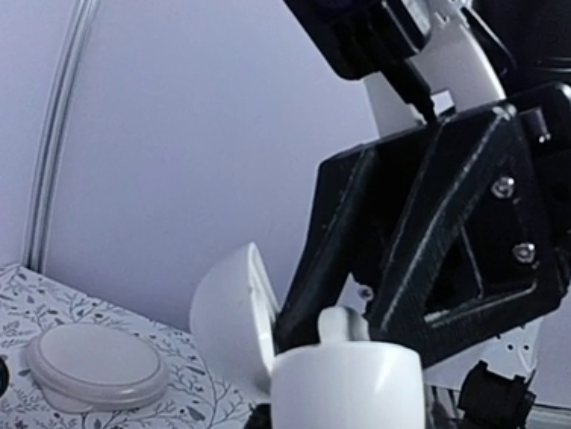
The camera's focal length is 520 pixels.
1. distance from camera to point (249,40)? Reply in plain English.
Around 79.1 cm.
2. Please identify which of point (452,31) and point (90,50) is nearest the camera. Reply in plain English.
Point (452,31) is closer to the camera.
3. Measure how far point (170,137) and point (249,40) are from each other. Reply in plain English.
20.4 cm or so.
